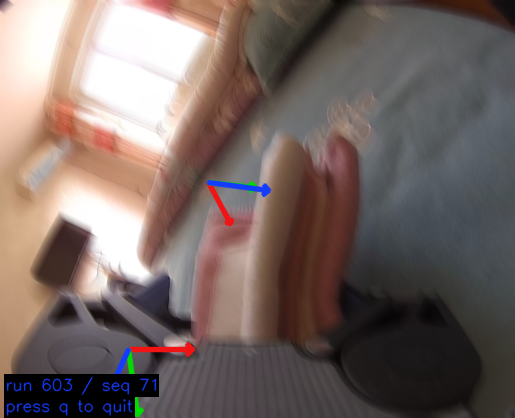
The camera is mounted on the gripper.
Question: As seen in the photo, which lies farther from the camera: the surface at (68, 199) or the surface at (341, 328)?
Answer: The farther one is the surface at (68, 199).

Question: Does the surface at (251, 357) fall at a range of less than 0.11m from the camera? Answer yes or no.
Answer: yes

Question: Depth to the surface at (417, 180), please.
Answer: Around 0.19m.

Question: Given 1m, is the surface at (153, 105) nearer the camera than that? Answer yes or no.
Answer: no

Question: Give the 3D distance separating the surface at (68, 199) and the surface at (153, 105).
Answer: 1.46m

